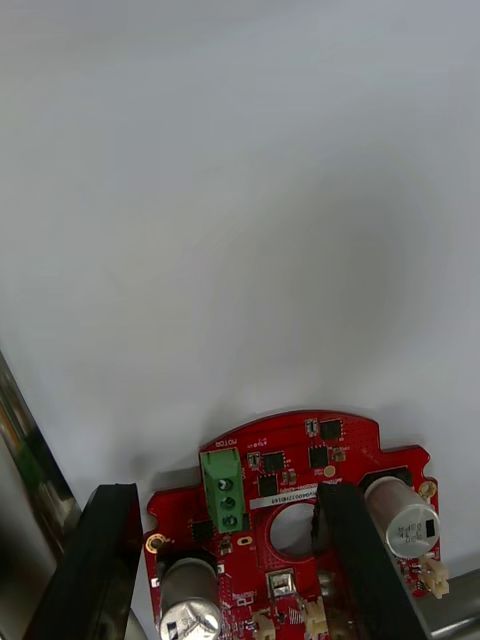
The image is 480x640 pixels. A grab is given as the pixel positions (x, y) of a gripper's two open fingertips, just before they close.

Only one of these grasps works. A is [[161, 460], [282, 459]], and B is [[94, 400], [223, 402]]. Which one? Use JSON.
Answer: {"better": "A", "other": "misses"}

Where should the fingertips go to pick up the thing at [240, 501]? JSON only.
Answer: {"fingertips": [[162, 484], [279, 477]]}

